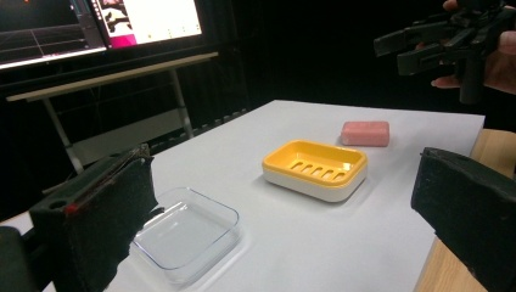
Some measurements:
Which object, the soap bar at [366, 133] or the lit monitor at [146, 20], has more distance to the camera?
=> the lit monitor
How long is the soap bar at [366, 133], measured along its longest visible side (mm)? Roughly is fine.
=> 74mm
